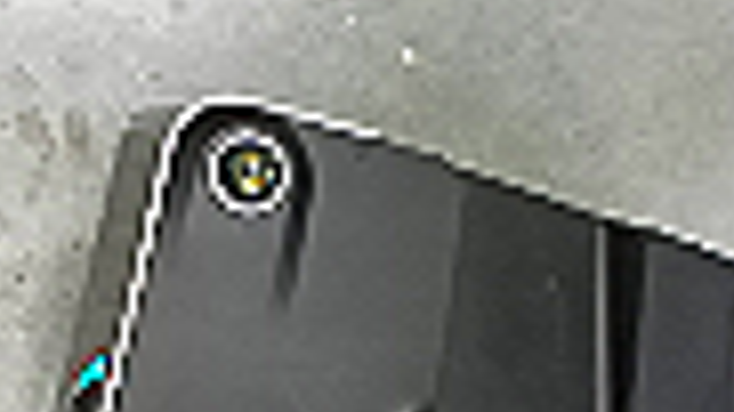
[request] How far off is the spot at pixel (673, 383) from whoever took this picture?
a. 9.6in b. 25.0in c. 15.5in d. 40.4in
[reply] b.
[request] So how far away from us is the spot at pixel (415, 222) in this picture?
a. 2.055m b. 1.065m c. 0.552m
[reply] c.
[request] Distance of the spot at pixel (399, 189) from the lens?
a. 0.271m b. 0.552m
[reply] b.
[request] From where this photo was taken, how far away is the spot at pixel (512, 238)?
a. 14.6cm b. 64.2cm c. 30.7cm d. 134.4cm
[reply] b.
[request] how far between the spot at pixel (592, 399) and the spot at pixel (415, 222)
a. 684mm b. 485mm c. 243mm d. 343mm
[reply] c.
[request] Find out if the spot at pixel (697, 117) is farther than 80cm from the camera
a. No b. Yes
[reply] b.
